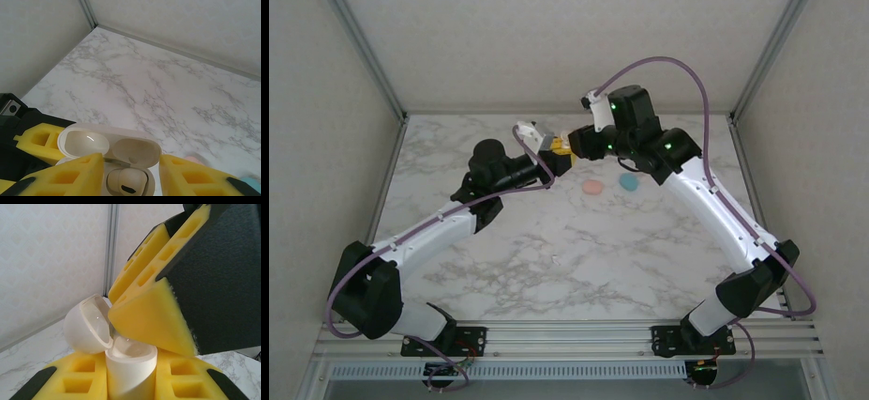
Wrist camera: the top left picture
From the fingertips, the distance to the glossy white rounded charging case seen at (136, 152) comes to 0.6 cm.
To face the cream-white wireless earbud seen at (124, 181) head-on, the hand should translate 0.4 cm to the left and 0.7 cm down.
